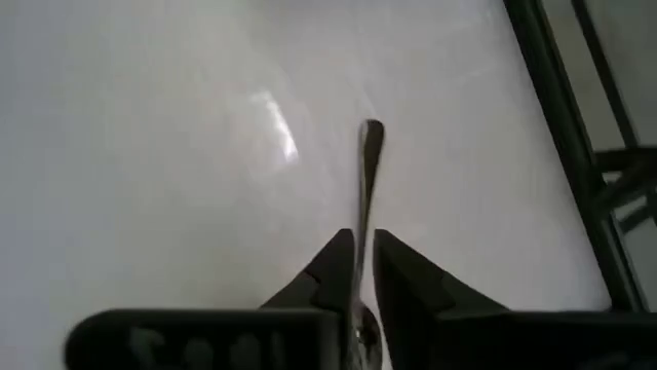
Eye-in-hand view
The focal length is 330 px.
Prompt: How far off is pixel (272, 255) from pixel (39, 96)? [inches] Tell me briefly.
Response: It comes to 7.0 inches.

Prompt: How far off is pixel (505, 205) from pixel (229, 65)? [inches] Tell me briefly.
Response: It comes to 10.0 inches.

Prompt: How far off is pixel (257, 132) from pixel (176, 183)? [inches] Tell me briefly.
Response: It comes to 2.6 inches.

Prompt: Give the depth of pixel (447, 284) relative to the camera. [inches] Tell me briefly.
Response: 2.7 inches from the camera.

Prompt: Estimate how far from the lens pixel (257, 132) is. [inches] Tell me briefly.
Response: 9.4 inches from the camera.

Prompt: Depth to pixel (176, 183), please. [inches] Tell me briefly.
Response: 8.7 inches from the camera.

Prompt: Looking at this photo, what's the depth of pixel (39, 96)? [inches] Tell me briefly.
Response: 8.0 inches.

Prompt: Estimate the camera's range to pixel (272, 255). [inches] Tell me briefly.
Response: Somewhere near 9.3 inches.

